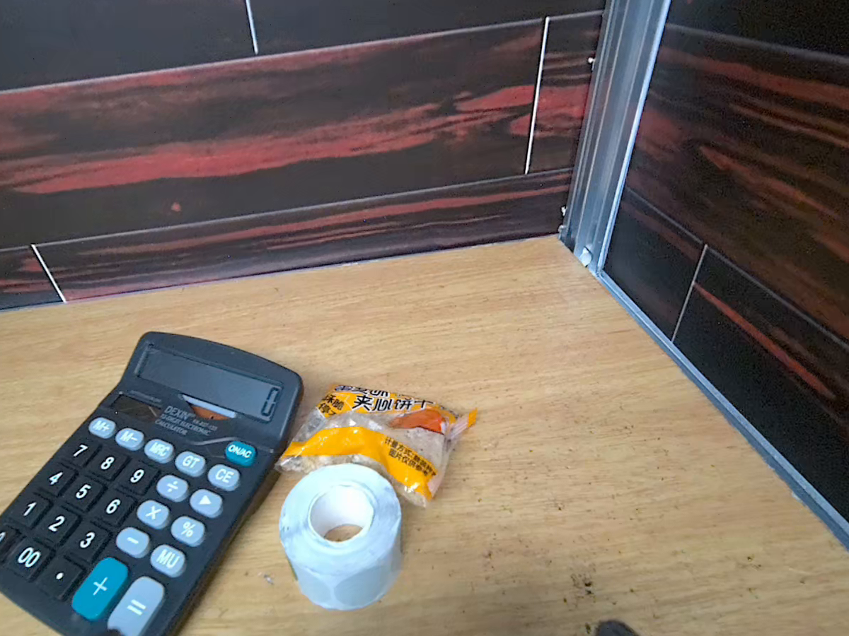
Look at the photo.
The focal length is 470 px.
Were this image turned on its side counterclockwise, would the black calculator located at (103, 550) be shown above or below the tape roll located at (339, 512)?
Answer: below
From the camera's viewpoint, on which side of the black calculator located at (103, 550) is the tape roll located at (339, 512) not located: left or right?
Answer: left
